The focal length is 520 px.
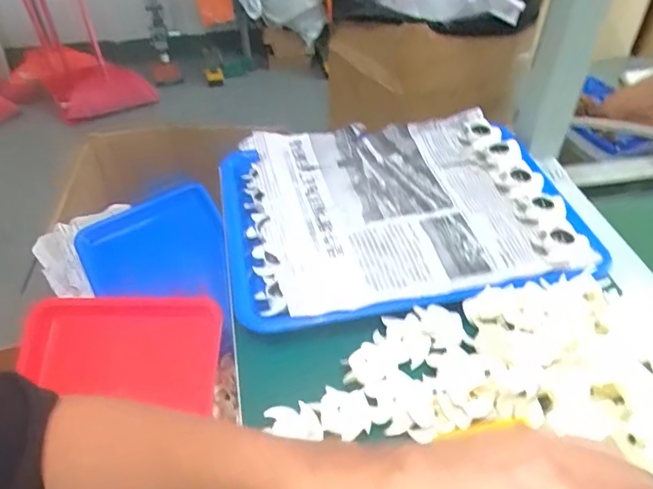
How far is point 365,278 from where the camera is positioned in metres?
0.45

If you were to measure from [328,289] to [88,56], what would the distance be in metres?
2.53

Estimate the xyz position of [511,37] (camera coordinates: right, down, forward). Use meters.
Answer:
(0.528, -0.591, 1.487)

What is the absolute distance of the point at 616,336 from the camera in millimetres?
411

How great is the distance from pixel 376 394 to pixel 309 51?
99.02 inches

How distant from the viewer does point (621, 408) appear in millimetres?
357

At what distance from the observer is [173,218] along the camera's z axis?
1.01 metres

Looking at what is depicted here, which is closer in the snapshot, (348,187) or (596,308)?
(596,308)

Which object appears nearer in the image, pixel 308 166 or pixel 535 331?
pixel 535 331

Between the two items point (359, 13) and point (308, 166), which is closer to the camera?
point (308, 166)

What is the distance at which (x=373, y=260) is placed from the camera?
46.6 centimetres

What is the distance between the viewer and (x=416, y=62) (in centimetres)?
140.7

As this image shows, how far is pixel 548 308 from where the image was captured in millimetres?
408

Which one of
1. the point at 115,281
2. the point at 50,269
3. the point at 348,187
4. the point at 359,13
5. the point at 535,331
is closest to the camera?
the point at 535,331

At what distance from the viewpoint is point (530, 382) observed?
366 mm

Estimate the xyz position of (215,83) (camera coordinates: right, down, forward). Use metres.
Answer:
(-0.530, -0.768, 2.480)

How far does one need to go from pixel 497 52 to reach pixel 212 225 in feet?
3.30

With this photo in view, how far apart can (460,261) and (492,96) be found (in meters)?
1.30

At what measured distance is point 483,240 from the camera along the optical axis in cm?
48.4

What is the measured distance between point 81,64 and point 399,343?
2.66 meters

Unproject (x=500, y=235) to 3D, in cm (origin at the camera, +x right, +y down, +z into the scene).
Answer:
(16.3, -0.8, 48.6)

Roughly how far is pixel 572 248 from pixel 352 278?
0.653ft

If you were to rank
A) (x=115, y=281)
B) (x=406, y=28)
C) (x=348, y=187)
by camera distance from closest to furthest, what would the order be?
(x=348, y=187) < (x=115, y=281) < (x=406, y=28)
